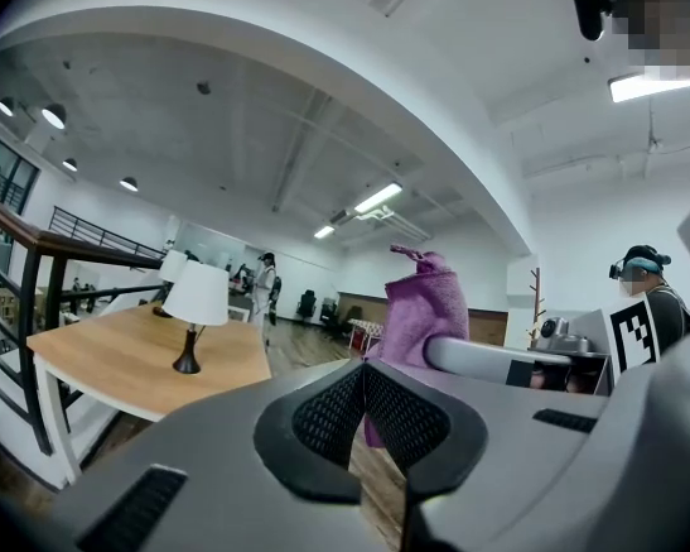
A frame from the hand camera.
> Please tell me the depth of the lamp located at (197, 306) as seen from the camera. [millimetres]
509
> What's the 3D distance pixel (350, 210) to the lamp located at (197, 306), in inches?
138.8
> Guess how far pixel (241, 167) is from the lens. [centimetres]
425.8
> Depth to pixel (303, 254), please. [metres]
6.675
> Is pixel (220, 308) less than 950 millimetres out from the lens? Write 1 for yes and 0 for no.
1
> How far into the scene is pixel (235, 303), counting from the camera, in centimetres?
243.9
